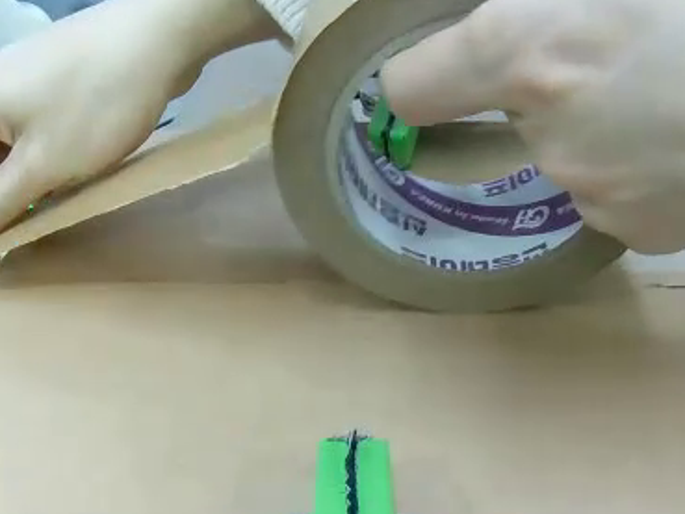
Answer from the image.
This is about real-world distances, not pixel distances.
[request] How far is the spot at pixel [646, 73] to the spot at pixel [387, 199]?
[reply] 10.9 cm.
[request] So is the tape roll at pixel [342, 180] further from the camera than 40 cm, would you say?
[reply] Nope.
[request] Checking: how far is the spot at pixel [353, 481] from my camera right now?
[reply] 12.9 cm.
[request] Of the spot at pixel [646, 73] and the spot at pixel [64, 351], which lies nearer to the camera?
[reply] The spot at pixel [646, 73].
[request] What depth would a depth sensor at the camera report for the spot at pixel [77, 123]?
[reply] 22.8 cm.
